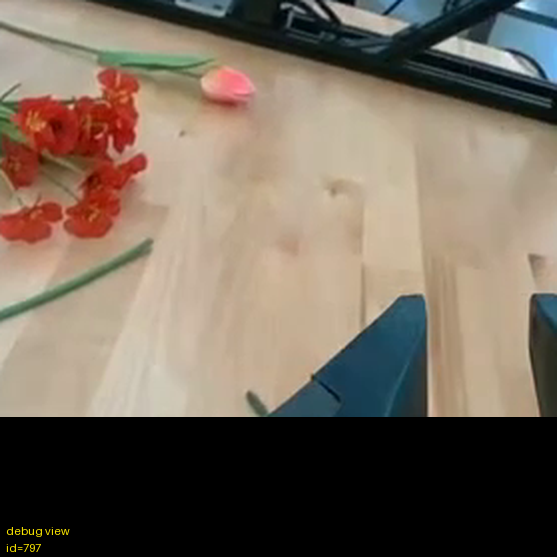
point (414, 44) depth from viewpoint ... 687 millimetres
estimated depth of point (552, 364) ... 86 millimetres
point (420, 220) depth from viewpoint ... 525 millimetres
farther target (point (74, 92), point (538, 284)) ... point (74, 92)
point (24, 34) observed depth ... 629 millimetres
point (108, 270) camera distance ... 430 millimetres
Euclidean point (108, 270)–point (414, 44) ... 418 millimetres
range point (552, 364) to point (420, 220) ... 446 millimetres
